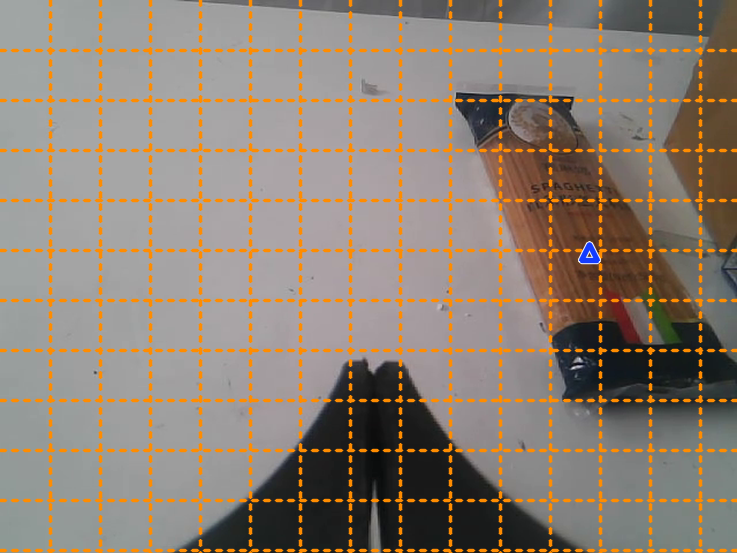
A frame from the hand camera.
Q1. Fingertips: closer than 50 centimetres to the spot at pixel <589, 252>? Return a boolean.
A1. true

